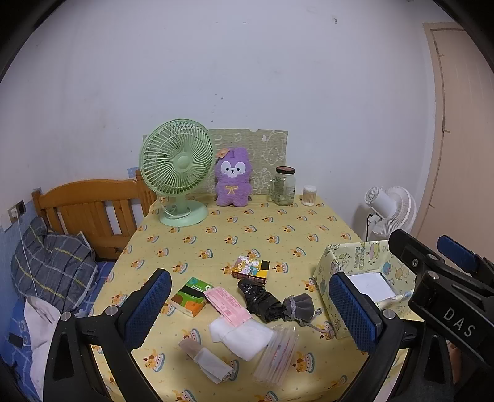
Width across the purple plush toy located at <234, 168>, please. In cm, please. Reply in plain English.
To grasp the purple plush toy located at <234, 168>, the gripper must open about 12cm.
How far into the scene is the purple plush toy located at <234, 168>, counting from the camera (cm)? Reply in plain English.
Measured from the camera, the purple plush toy located at <234, 168> is 68cm away.
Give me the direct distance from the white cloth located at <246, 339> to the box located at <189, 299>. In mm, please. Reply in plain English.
The box located at <189, 299> lies at a distance from the white cloth located at <246, 339> of about 126mm.
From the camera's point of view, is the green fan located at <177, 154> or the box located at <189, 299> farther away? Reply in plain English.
Measured from the camera, the farther of the box located at <189, 299> and the green fan located at <177, 154> is the green fan.
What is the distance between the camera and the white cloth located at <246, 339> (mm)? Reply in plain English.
In this image, the depth of the white cloth located at <246, 339> is roughly 245mm.
